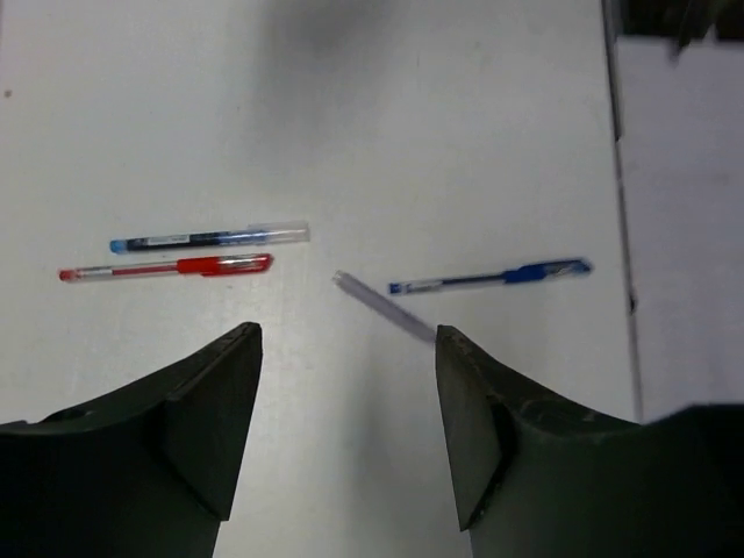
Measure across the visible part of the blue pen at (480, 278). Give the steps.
Real size ~ 15.0 cm
Opposite edges: (390, 291), (590, 264)
Size in pixels = sqrt((590 - 390)**2 + (291 - 264)**2) = 202 px
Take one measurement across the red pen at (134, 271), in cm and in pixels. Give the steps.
Real size ~ 15.4 cm
Opposite edges: (59, 276), (270, 262)
Size in pixels = sqrt((270 - 59)**2 + (276 - 262)**2) = 211 px
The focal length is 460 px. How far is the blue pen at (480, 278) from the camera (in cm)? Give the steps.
Distance = focal length * real size / size in pixels = 460 * 15.0 / 202 = 34.2 cm
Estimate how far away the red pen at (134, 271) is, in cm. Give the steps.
Distance = focal length * real size / size in pixels = 460 * 15.4 / 211 = 33.6 cm
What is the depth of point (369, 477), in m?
0.31
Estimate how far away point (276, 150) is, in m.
0.35
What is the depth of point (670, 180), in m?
0.35
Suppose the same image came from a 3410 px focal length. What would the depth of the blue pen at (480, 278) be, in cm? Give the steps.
Distance = focal length * real size / size in pixels = 3410 * 15.0 / 202 = 253.2 cm
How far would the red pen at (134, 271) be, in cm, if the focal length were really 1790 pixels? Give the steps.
Distance = focal length * real size / size in pixels = 1790 * 15.4 / 211 = 130.6 cm
